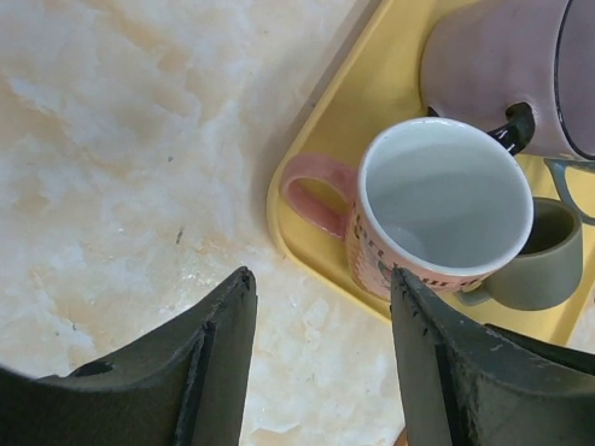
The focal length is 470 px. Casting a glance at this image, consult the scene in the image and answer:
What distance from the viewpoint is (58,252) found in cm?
18.9

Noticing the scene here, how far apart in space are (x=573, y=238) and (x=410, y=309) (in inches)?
7.69

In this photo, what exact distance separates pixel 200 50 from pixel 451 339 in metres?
0.167

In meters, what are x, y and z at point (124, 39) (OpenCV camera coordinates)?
(-0.068, -0.073, 0.188)

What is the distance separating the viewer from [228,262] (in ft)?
0.744

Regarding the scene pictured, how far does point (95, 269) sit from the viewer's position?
0.647 ft

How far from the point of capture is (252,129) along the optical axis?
0.222 m

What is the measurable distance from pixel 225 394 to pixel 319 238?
150 millimetres

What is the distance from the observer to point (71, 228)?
19.0 cm

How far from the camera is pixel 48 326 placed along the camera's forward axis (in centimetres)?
19.1

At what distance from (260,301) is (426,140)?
0.113m

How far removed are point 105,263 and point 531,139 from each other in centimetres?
19.8

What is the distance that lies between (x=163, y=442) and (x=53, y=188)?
146 mm

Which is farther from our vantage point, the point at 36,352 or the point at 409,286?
the point at 36,352

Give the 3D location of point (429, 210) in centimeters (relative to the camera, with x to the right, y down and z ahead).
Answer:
(6.7, -0.6, 23.6)

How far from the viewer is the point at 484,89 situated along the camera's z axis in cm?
22.4

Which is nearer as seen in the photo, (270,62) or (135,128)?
(135,128)

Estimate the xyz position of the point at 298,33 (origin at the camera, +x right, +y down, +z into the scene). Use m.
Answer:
(0.001, -0.092, 0.226)

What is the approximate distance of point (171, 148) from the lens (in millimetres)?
205

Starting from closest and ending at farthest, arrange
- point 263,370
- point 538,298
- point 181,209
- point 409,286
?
1. point 409,286
2. point 181,209
3. point 263,370
4. point 538,298

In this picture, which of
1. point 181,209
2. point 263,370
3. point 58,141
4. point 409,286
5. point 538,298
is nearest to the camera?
point 409,286

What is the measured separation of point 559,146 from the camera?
21.0 cm

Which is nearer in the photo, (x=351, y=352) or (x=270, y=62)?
(x=270, y=62)
